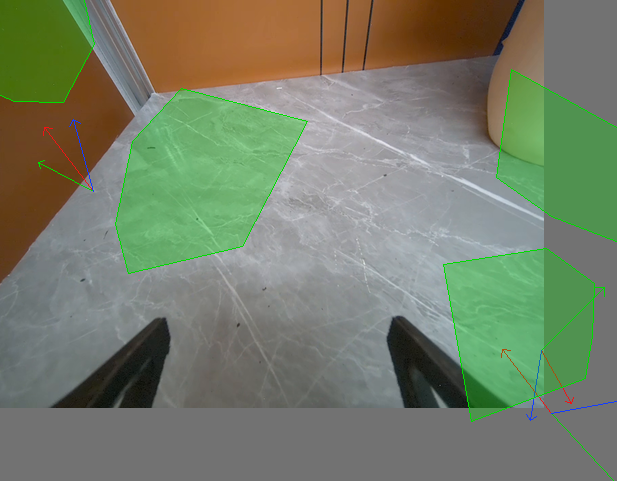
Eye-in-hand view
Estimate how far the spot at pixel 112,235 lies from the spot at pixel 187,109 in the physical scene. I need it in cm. 21.7
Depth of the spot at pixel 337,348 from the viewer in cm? 14.1
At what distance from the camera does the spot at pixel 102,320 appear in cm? 17.8
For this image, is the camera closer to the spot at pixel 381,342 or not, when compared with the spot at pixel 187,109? yes
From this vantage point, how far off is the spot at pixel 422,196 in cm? 19.7
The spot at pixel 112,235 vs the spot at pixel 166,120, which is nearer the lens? spot at pixel 112,235
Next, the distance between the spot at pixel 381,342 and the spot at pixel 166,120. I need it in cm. 37.1
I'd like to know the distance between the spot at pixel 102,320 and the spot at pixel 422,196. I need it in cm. 27.5
